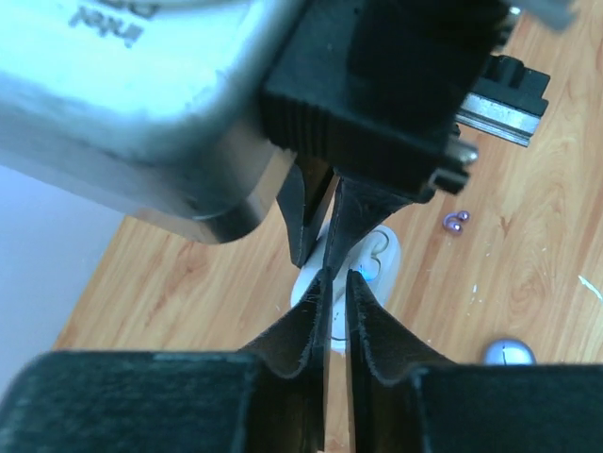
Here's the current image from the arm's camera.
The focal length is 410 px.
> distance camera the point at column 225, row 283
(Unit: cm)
51.7
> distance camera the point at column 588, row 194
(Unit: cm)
38.5
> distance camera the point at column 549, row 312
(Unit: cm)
36.5
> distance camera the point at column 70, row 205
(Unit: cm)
56.1
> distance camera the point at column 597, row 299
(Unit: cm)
35.2
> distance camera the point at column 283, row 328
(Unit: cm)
9.2
